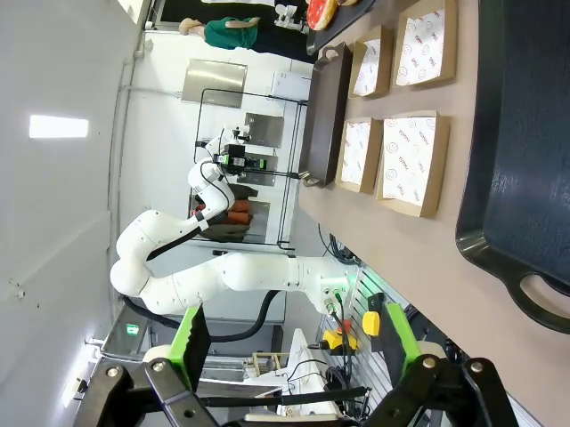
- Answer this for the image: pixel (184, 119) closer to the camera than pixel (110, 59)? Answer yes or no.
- no
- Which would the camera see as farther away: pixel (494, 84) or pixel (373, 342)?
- pixel (373, 342)
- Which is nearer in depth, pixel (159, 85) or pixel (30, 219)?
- pixel (30, 219)
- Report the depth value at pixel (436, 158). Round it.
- approximately 40 centimetres
